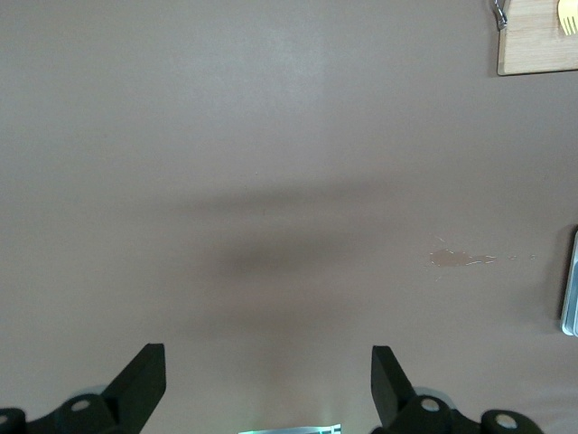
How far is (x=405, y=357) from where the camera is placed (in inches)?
24.91

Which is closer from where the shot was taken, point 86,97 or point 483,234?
point 86,97

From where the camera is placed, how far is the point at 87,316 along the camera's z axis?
1.900 ft

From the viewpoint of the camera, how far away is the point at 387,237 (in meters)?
0.564

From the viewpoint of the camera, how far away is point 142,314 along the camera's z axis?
582mm

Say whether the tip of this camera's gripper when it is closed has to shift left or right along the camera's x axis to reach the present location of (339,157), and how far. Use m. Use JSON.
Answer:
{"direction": "right", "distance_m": 0.081}

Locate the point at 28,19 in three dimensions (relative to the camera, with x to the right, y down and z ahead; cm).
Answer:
(-34.1, -26.1, 45.2)

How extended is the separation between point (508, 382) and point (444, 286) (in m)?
0.257

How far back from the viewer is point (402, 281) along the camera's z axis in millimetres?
588

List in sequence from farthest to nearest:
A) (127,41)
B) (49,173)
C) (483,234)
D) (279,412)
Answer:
1. (279,412)
2. (483,234)
3. (49,173)
4. (127,41)

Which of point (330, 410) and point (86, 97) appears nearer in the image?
point (86, 97)

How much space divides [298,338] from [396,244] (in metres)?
0.234

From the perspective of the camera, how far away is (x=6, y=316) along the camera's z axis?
0.572m

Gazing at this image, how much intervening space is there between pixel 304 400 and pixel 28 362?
0.489 m

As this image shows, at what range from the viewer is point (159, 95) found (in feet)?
1.594

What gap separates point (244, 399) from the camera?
642 mm

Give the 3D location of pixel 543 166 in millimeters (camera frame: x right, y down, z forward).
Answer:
(393, -85, 543)

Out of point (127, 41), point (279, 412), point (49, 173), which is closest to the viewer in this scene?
point (127, 41)

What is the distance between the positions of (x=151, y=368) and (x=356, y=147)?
17.54 inches

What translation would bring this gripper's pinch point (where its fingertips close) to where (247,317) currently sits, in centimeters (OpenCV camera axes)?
(-6.4, 10.2, 43.0)

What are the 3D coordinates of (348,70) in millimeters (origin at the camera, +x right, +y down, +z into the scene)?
(79, -211, 489)

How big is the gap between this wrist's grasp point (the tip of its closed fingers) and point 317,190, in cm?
39.1

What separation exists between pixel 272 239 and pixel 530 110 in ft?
1.426

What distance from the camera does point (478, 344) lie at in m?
0.633

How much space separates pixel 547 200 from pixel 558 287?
0.166 meters

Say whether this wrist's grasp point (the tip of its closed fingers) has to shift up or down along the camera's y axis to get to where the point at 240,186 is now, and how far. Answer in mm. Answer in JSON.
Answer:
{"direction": "up", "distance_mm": 114}

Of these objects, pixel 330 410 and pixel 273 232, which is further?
pixel 330 410
